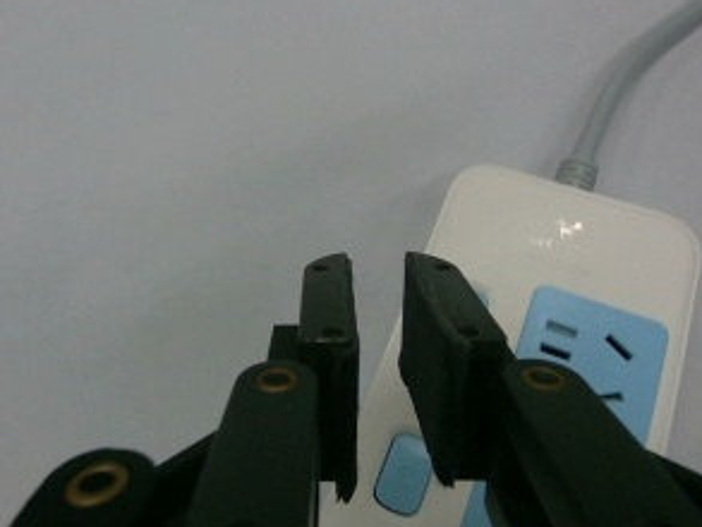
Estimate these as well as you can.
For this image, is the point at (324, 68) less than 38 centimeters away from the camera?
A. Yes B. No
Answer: A. Yes
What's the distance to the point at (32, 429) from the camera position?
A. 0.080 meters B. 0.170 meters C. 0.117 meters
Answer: B. 0.170 meters
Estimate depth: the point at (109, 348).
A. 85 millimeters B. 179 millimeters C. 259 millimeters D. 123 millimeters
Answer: B. 179 millimeters
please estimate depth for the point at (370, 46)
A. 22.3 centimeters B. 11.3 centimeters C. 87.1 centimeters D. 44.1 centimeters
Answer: A. 22.3 centimeters
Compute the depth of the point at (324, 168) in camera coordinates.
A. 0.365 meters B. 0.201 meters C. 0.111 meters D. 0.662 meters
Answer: B. 0.201 meters
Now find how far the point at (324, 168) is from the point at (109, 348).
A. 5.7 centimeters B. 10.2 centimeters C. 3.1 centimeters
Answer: B. 10.2 centimeters
